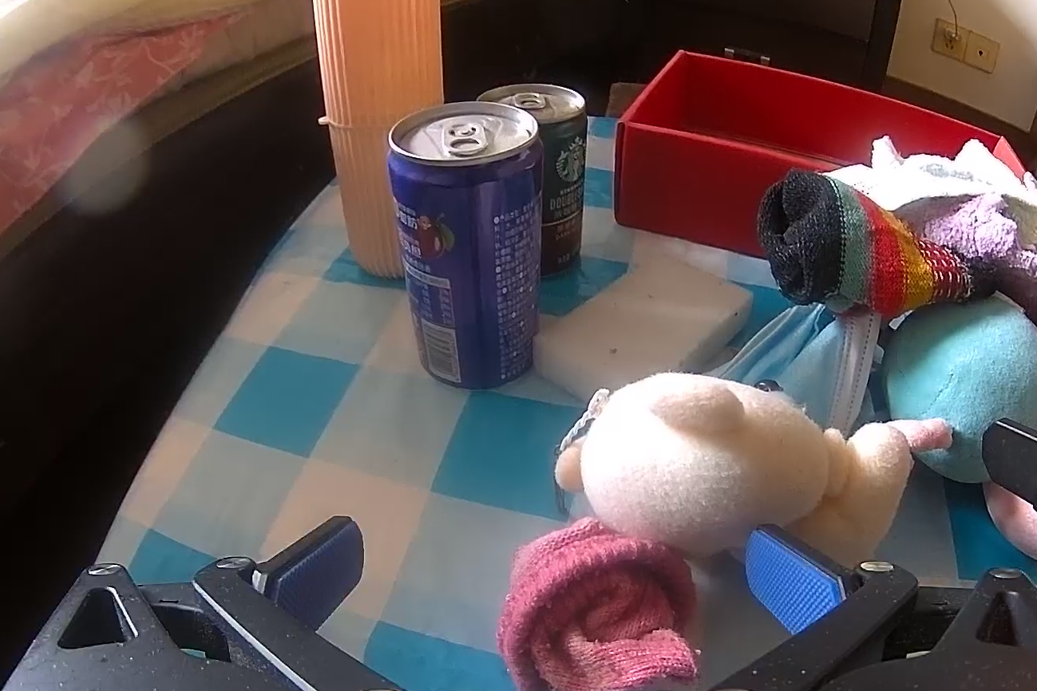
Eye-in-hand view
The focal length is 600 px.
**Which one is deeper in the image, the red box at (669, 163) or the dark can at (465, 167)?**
Looking at the dark can at (465, 167) and the red box at (669, 163), the one further back is the red box.

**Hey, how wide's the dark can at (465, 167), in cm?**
Side to side, the width of the dark can at (465, 167) is about 5.1 cm.

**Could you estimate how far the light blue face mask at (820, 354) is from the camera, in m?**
In this image, the depth of the light blue face mask at (820, 354) is roughly 0.206 m.

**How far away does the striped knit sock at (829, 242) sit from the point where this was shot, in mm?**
In camera coordinates, the striped knit sock at (829, 242) has a depth of 175 mm.

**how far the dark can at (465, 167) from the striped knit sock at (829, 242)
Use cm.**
Between the dark can at (465, 167) and the striped knit sock at (829, 242), the distance is 12.0 cm.

